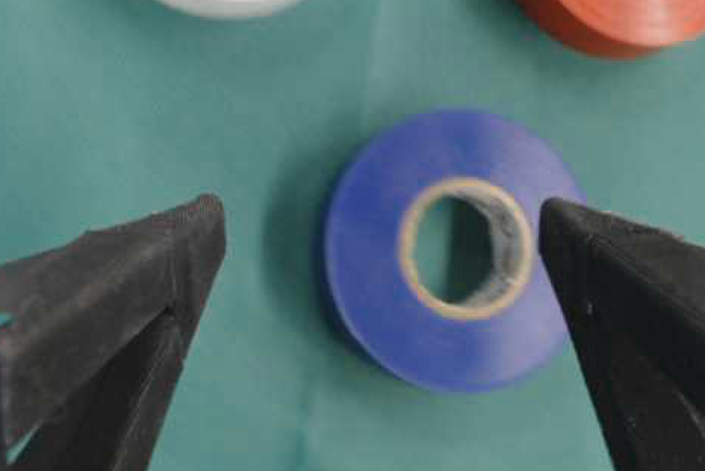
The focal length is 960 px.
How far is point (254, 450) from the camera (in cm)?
24.5
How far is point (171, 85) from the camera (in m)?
0.252
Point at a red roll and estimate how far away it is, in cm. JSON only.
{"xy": [608, 8], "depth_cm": 26.8}
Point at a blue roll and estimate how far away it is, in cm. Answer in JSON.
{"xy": [478, 344], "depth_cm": 24.5}
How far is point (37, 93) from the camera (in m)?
0.242
